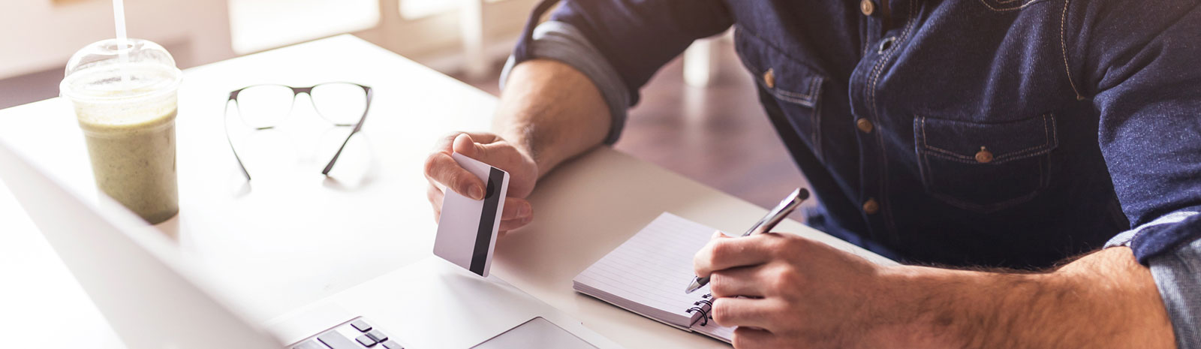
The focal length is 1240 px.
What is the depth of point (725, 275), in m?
0.879
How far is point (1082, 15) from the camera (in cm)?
100.3
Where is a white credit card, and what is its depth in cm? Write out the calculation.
Pixel: (472, 220)
Opposite edges: (462, 265), (486, 163)
Size in the image = √((486 - 462)² + (265 - 163)²) = 105 px
Physical size ≈ 8.0 cm
Distance = focal length × physical size / size in the image = 1240 × 8.0 / 105 = 94.5 cm
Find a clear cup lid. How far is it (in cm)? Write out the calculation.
Pixel: (119, 71)
Opposite edges: (64, 76), (178, 68)
Size in the image = √((178 - 64)² + (76 - 68)²) = 114 px
Physical size ≈ 9.2 cm
Distance = focal length × physical size / size in the image = 1240 × 9.2 / 114 = 100.1 cm
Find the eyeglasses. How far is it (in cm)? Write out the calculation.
Pixel: (284, 100)
Opposite edges: (226, 113), (370, 104)
Size in the image = √((370 - 226)² + (113 - 104)²) = 144 px
Physical size ≈ 15.1 cm
Distance = focal length × physical size / size in the image = 1240 × 15.1 / 144 = 130.0 cm
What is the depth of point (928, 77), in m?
1.119
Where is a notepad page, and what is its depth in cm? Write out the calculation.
Pixel: (651, 271)
Opposite edges: (598, 298), (714, 230)
Size in the image = √((714 - 598)² + (298 - 230)²) = 134 px
Physical size ≈ 10.4 cm
Distance = focal length × physical size / size in the image = 1240 × 10.4 / 134 = 96.2 cm
